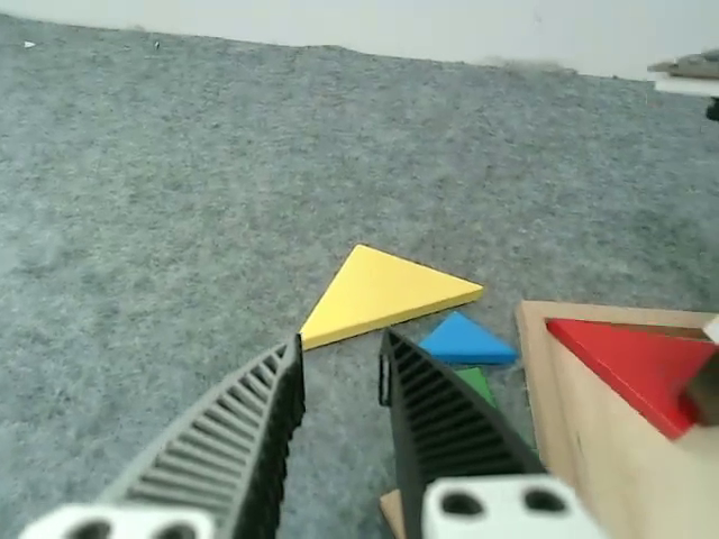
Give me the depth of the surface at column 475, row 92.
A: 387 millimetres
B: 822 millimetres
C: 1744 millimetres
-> A: 387 millimetres
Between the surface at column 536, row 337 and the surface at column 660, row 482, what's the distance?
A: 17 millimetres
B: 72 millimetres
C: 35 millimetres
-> B: 72 millimetres
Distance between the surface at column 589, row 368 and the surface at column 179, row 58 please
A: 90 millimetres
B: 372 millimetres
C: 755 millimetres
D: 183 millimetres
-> B: 372 millimetres
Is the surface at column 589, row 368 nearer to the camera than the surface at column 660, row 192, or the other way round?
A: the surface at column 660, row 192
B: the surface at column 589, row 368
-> B: the surface at column 589, row 368
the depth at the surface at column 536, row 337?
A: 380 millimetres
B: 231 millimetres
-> B: 231 millimetres
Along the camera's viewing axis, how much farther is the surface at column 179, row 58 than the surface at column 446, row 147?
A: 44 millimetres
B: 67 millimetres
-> B: 67 millimetres
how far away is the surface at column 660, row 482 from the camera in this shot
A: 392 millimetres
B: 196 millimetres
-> B: 196 millimetres
